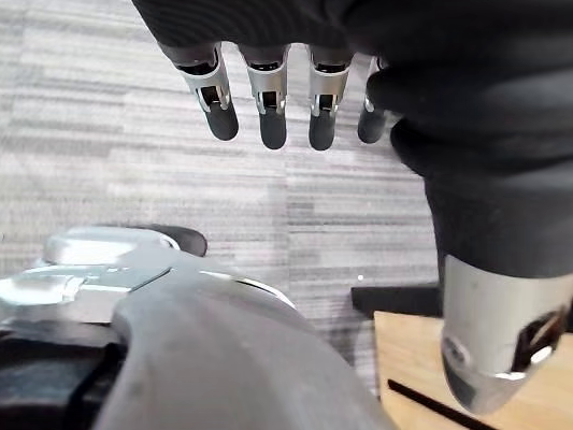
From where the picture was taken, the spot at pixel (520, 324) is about 0.067 m away.
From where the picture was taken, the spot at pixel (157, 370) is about 0.086 m away.
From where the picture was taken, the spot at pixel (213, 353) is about 0.090 m away.
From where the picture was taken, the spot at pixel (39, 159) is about 0.563 m away.
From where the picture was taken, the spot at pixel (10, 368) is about 0.087 m away.
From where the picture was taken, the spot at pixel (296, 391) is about 0.078 m away.
